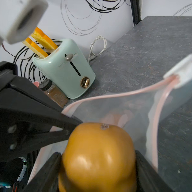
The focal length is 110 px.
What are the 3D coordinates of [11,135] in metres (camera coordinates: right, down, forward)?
(-0.070, 0.030, 0.088)

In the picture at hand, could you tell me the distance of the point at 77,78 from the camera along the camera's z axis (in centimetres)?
34.7

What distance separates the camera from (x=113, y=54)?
0.484 m

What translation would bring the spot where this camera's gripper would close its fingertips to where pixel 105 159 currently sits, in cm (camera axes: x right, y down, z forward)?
(0.5, -1.4, -3.0)

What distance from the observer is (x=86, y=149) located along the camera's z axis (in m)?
0.070

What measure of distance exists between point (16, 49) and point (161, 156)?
22.43 inches

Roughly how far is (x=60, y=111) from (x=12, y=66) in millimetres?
78

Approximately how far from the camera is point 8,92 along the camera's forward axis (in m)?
0.086

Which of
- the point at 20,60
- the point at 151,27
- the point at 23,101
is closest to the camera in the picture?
the point at 23,101

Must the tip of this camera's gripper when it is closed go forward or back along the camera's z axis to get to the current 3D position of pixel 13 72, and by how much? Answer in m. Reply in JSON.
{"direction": "forward", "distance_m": 0.030}

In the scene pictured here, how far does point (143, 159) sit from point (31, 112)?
0.305 feet

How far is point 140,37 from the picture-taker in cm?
47.7

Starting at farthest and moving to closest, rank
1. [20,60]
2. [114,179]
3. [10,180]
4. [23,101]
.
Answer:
[20,60]
[10,180]
[23,101]
[114,179]

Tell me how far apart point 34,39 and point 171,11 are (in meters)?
0.580

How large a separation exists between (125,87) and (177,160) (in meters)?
0.206

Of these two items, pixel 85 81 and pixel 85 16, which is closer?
pixel 85 81

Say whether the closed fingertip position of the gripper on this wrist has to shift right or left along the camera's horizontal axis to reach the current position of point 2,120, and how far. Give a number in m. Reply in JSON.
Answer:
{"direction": "left", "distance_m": 0.069}

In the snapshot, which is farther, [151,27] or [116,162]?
[151,27]

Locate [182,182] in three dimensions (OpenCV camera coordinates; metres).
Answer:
(0.143, 0.133, 0.177)

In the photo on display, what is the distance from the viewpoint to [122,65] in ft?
1.356

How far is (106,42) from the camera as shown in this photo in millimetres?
523

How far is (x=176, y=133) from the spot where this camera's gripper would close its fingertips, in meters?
0.205

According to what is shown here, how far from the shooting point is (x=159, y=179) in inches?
2.50

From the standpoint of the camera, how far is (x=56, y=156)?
0.086 metres

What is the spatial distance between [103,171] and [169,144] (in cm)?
21.1

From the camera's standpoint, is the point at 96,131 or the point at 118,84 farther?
the point at 118,84

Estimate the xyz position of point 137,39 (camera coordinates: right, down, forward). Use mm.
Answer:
(185, -235, 477)
